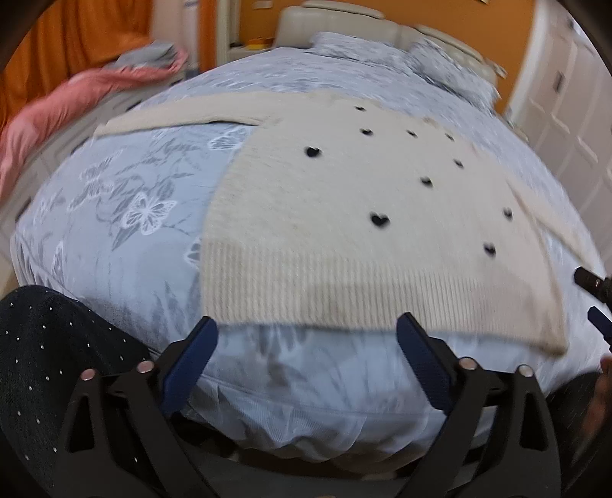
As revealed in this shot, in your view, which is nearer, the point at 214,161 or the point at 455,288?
the point at 455,288

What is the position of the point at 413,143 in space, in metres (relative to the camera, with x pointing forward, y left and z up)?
(0.365, -0.196, 0.193)

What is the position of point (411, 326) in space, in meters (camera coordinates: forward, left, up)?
(0.098, -0.049, -0.036)

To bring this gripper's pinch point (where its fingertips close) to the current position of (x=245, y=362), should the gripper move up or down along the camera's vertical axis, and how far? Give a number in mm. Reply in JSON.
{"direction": "down", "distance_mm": 48}

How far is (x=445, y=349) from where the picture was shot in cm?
7.5

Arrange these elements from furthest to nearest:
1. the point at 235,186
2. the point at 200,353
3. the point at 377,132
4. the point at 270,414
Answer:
the point at 377,132 > the point at 235,186 > the point at 270,414 > the point at 200,353

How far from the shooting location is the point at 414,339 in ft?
0.306

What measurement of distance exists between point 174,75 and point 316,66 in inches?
45.97

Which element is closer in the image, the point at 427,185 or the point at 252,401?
the point at 252,401

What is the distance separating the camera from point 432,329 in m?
0.167

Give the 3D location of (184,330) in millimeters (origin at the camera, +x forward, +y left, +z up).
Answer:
(161, 95, -63)

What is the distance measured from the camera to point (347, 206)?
237 millimetres

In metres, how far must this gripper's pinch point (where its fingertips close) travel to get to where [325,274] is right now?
0.061

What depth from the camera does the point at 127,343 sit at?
0.433 feet

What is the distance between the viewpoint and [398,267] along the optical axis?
200 millimetres

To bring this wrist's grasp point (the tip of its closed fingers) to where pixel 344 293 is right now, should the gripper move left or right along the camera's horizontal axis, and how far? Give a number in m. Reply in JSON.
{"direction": "right", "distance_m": 0.030}

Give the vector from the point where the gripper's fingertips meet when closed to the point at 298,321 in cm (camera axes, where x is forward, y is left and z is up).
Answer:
(3.2, 0.5, -1.6)

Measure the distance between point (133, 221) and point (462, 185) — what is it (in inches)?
17.89

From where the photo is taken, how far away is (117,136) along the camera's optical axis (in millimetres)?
328

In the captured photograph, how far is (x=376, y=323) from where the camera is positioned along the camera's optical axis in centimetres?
16.7

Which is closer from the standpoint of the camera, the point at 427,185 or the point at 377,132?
the point at 427,185

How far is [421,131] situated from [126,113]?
2.356 feet

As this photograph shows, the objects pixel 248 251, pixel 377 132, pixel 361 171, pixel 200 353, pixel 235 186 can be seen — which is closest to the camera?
pixel 200 353

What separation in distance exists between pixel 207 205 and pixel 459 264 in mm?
274

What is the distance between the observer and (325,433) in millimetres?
141

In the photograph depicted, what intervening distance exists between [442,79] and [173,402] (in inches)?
71.93

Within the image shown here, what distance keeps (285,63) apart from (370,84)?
391 millimetres
